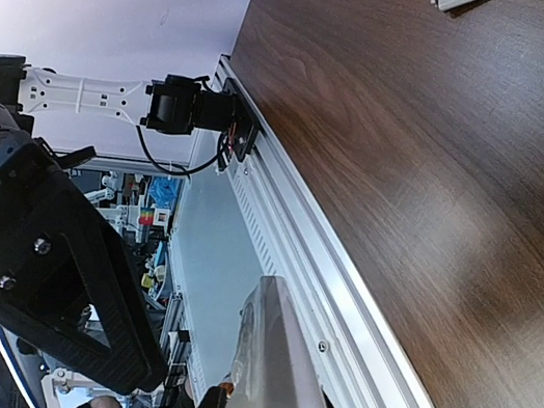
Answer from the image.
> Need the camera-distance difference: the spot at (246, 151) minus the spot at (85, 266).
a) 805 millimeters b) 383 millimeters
b) 383 millimeters
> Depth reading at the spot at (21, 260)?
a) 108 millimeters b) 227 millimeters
a) 108 millimeters
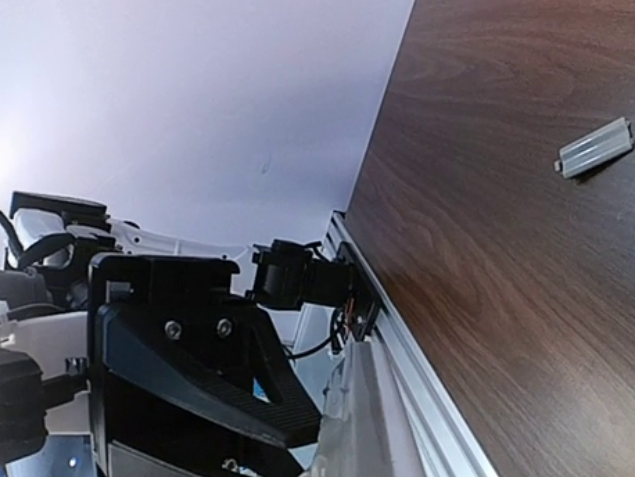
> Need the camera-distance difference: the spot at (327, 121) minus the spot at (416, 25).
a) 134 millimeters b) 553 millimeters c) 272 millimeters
a) 134 millimeters
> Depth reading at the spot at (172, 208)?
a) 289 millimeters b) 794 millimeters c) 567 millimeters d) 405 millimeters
b) 794 millimeters
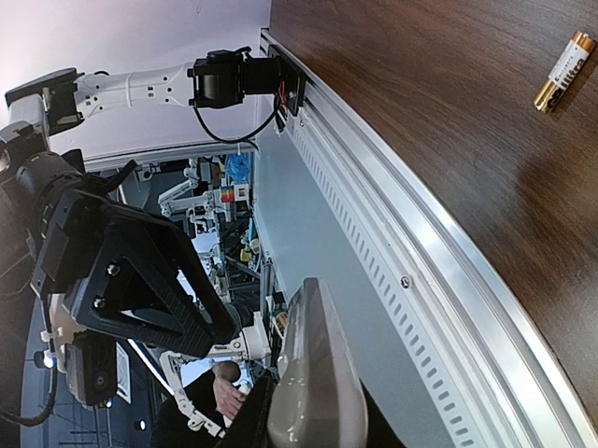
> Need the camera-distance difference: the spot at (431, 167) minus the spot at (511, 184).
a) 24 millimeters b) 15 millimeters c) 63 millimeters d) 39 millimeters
c) 63 millimeters
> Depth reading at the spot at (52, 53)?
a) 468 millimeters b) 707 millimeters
a) 468 millimeters
